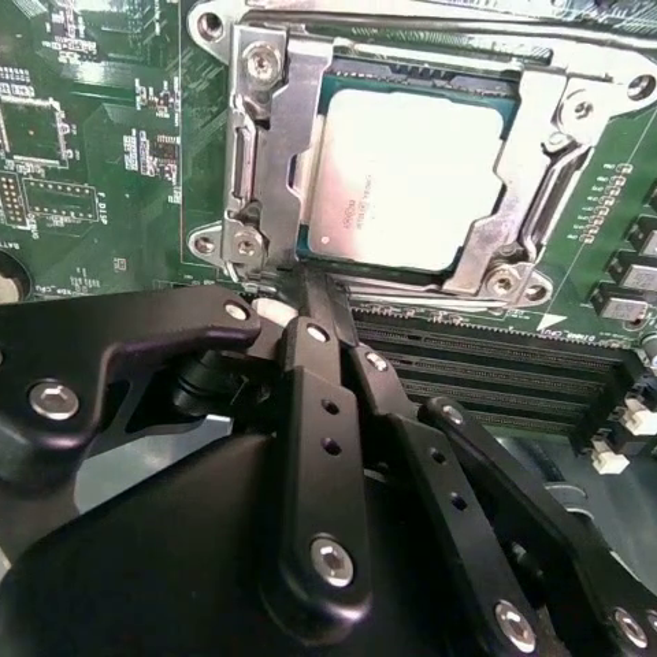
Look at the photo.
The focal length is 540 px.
**Question:** I'm about to grab the cpu. How wide is it? Measure in millimeters. Just the number.
**Answer:** 44

**Question:** Range to the green motherboard? Measure in millimeters. Just the number.
**Answer:** 139

